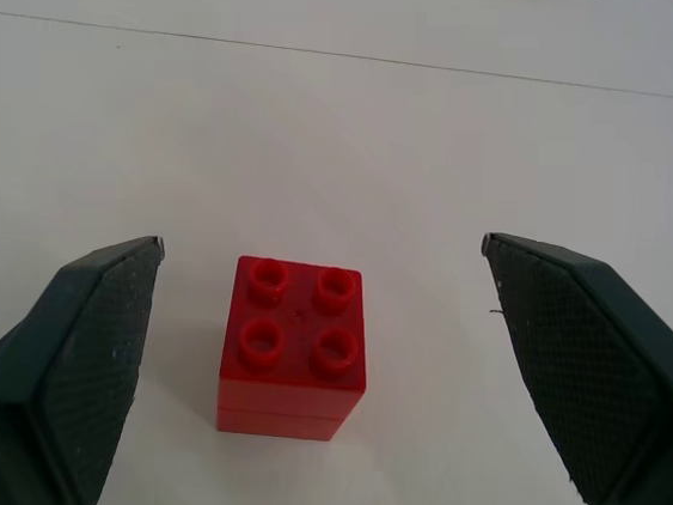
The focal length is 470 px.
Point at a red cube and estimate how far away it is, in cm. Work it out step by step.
Position in the image: (289, 346)
Edge pixels: (225, 342), (365, 355)
Size in pixels = √((365 - 225)² + (355 - 342)²) = 141 px
True size ≈ 3.2 cm
Distance from the camera = focal length × true size / size in pixels = 470 × 3.2 / 141 = 10.7 cm
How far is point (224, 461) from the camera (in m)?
0.12
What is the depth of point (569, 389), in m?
0.07
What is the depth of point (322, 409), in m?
0.11
